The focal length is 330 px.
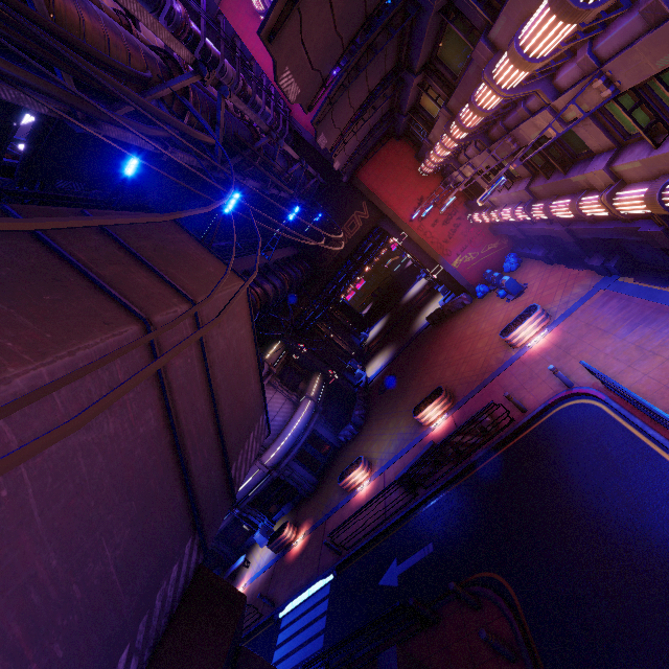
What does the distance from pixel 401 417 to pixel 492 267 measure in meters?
12.9

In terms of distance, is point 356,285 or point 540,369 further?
point 356,285

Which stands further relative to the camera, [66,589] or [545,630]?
[545,630]

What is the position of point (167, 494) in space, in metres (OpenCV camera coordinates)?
(-2.80, 2.69, 5.61)

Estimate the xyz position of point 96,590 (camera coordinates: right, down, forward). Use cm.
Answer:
(-297, 319, 418)

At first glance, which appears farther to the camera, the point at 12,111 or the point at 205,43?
the point at 205,43

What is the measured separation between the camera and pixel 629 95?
7.40 meters

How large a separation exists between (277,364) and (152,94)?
22.2m

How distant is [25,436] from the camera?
11.2 ft

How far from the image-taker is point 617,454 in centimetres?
943

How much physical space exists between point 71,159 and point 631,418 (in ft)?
66.7

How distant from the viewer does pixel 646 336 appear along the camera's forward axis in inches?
435

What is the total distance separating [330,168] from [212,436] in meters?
23.8

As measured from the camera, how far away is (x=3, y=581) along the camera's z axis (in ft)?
10.4

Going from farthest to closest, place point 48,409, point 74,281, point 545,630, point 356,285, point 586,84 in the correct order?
point 356,285 → point 545,630 → point 586,84 → point 74,281 → point 48,409

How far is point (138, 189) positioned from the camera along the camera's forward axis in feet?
53.7

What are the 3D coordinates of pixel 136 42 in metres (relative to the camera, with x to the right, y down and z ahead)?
(-3.66, -5.40, 6.18)

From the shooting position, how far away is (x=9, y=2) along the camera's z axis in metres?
3.12

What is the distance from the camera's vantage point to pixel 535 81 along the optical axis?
8570 mm

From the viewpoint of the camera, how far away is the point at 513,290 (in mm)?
19906

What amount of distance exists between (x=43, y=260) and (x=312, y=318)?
95.7 ft

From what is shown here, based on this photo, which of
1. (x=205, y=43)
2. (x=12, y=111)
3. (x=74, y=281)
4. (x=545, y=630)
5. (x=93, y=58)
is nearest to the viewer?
(x=93, y=58)

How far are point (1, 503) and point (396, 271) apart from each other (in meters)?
69.7
